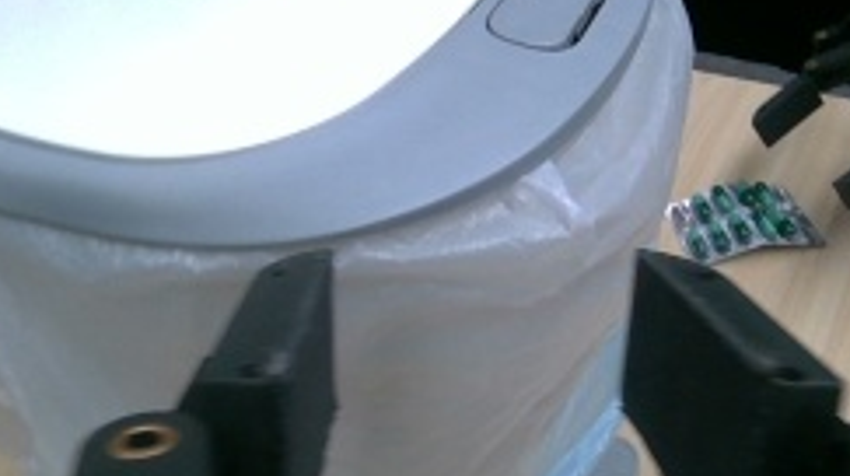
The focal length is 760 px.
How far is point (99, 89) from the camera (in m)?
0.173
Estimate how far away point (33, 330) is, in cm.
17.2
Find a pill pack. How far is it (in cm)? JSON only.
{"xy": [732, 218], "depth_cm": 46.1}
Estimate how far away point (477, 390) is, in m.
0.180
